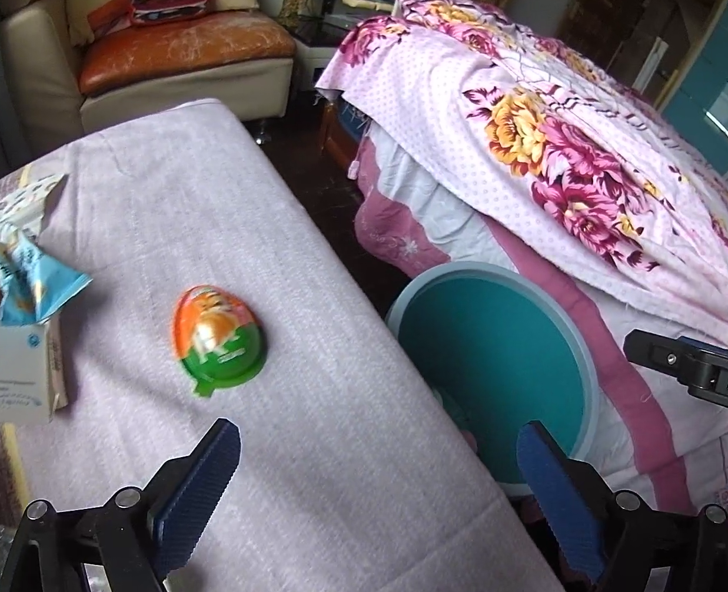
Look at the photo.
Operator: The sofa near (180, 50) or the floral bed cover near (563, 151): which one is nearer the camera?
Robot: the floral bed cover
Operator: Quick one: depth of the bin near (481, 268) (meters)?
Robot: 0.364 m
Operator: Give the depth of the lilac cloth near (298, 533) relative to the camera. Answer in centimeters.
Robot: 14.7 cm
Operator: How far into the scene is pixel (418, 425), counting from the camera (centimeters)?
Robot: 19.4 cm
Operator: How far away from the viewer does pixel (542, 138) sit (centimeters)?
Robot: 37.1 cm
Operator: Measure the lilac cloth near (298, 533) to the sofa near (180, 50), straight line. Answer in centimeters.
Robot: 108.2 cm
